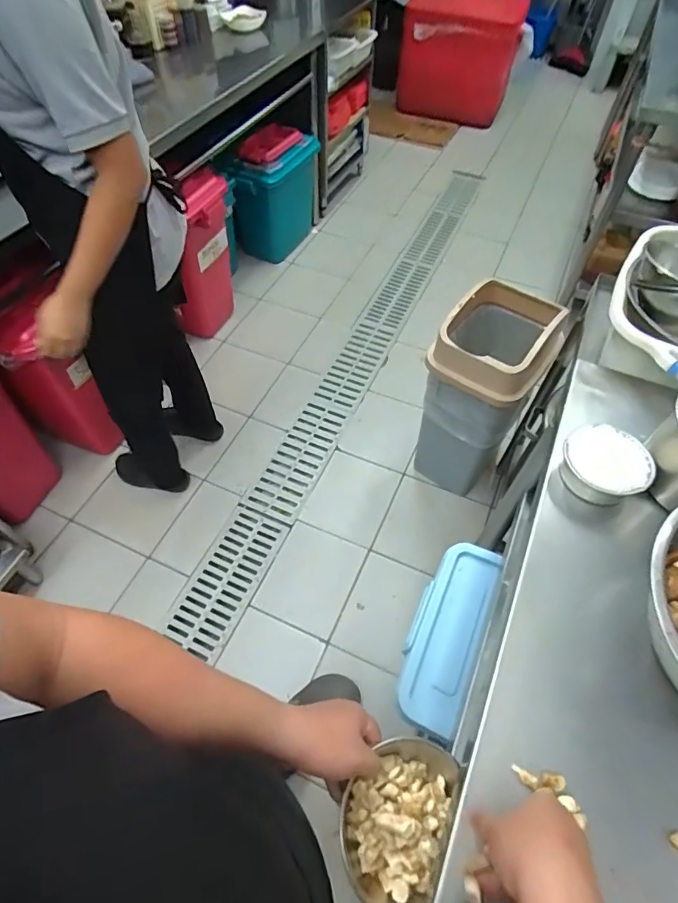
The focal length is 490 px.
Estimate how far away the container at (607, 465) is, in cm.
68.0
